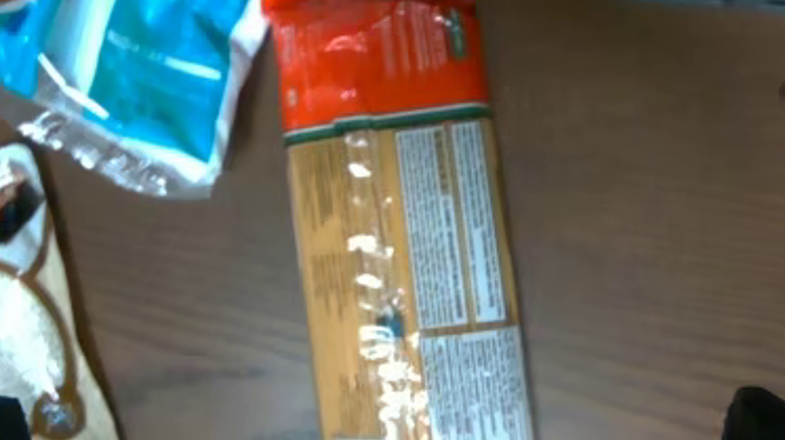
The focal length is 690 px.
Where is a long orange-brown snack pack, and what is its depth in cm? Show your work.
Pixel: (386, 102)
Edges: (304, 282), (509, 254)
Apparent size = sqrt((509 - 304)^2 + (282 - 254)^2) = 207 px
Real size: about 7.9 cm
Depth = focal length * real size / apparent size = 690 * 7.9 / 207 = 26.3 cm
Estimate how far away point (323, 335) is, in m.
0.266
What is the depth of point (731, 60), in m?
0.273
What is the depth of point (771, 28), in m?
0.272
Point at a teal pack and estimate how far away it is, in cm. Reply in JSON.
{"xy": [123, 49], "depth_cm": 25.1}
